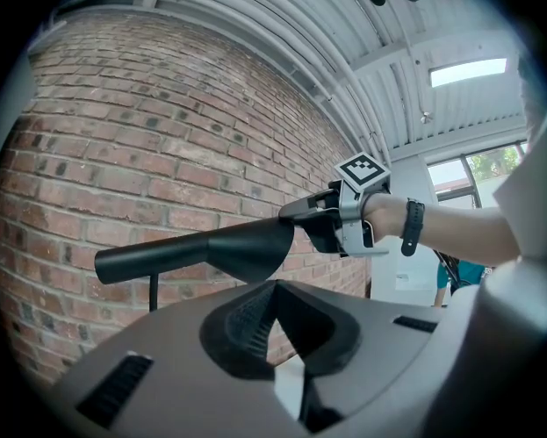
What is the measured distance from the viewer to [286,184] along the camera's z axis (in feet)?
1.731

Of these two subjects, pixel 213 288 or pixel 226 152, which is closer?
pixel 213 288

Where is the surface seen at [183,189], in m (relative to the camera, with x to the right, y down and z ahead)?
(-0.218, -0.072, 0.281)

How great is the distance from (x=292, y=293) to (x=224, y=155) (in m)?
0.403

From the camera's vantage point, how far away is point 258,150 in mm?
454

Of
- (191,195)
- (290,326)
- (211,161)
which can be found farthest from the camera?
(211,161)

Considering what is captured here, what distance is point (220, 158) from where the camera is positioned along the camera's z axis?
355 mm

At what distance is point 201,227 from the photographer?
30.0 cm

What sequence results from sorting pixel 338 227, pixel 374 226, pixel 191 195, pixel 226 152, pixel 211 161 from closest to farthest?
pixel 374 226, pixel 338 227, pixel 191 195, pixel 211 161, pixel 226 152

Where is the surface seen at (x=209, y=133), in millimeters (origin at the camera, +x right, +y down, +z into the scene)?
(-193, -255, 335)

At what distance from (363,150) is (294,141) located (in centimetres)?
167.8

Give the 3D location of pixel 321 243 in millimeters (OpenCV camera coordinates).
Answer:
(87, 45, 229)

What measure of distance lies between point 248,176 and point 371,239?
0.370 m

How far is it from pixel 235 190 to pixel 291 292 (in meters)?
0.342

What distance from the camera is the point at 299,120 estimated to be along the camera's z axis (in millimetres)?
709

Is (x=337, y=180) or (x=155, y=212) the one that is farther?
(x=155, y=212)

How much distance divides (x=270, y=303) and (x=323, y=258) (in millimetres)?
612

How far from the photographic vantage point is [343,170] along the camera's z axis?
0.185 meters

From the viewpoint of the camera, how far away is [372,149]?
1.507m

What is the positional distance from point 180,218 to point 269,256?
0.229m

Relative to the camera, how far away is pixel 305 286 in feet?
0.308

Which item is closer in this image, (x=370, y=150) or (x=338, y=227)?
(x=338, y=227)

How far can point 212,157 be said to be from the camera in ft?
1.109
